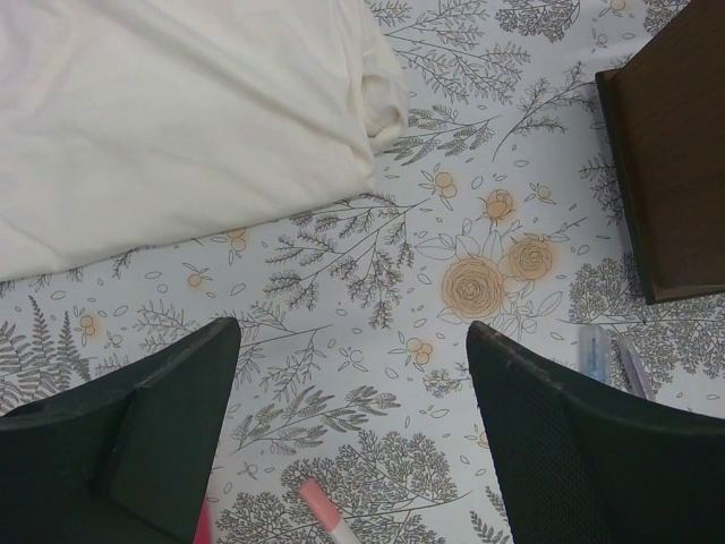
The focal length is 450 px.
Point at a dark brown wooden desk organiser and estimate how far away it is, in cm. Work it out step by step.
Position in the image: (663, 102)
Endpoints: (660, 33), (660, 300)
Apparent span = 300 - 33 = 267 px
Physical span: about 14.4 cm
Depth = focal length * physical span / apparent span = 450 * 14.4 / 267 = 24.3 cm
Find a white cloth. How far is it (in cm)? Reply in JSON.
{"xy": [164, 121], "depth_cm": 27.7}
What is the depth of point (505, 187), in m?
0.283
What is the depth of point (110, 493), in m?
0.073
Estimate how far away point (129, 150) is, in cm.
27.8
